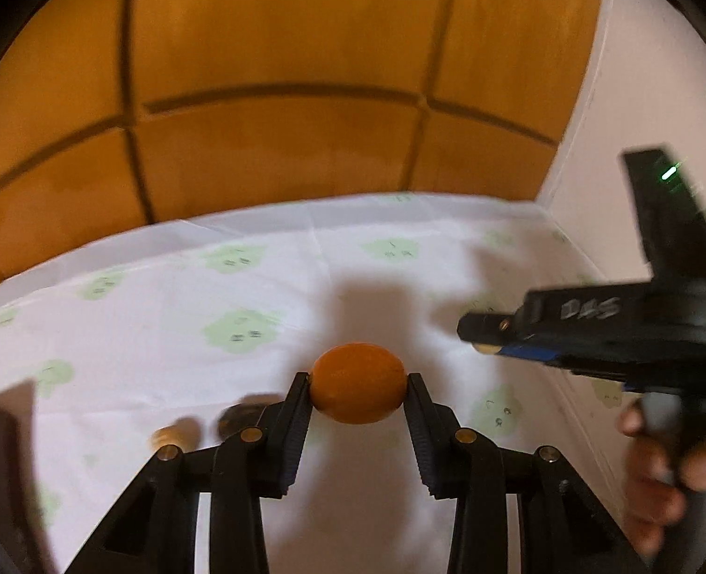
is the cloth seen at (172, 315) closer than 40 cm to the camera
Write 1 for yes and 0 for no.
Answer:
1
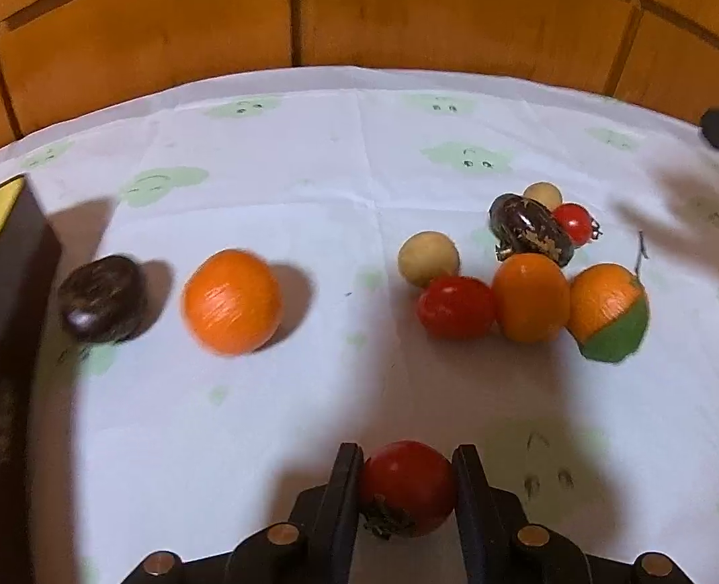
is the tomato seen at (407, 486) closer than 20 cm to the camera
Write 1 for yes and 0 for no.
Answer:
1
